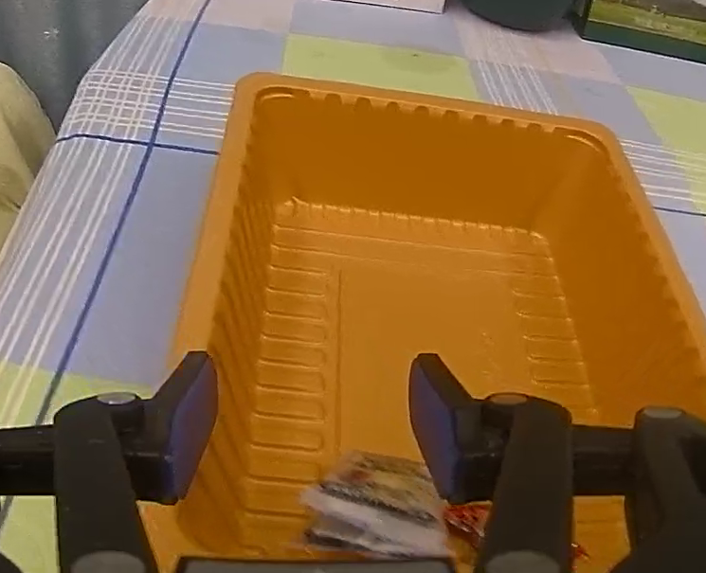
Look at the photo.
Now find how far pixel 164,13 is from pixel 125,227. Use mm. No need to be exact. 264 mm
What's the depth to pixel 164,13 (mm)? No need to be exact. 539 mm
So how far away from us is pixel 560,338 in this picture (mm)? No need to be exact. 354 mm
